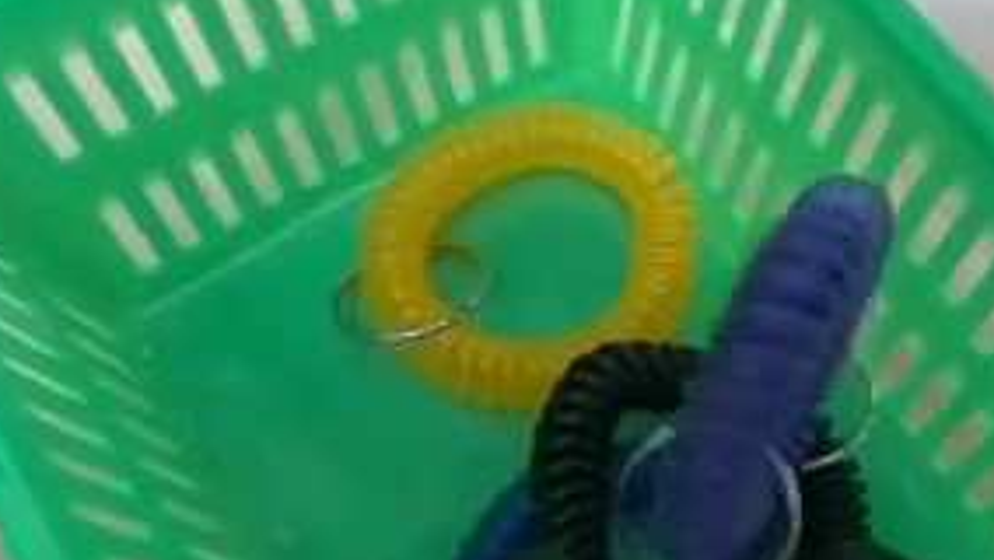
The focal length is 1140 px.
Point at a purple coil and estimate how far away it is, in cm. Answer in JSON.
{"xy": [764, 383], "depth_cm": 12.1}
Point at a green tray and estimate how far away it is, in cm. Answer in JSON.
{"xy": [110, 127], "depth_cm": 15.3}
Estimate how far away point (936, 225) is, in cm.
14.1
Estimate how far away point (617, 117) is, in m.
0.18
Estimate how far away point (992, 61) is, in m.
0.20
